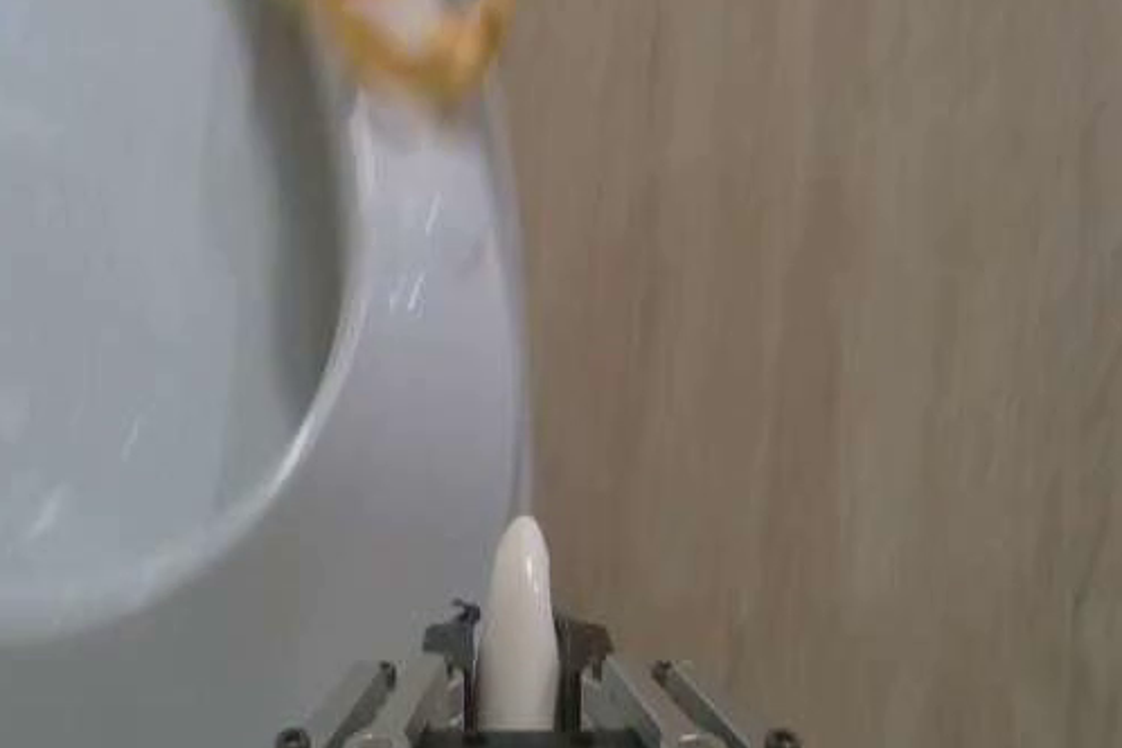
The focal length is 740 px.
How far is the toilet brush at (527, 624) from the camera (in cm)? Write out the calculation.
Real span ≈ 1.9 cm
Opposite edges: (481, 624), (553, 624)
Apparent span = 553 − 481 = 72 px
Depth = focal length × real span / apparent span = 740 × 1.9 / 72 = 19.5 cm
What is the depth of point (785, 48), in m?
0.552
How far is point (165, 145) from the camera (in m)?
0.284
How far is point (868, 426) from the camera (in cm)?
48.6
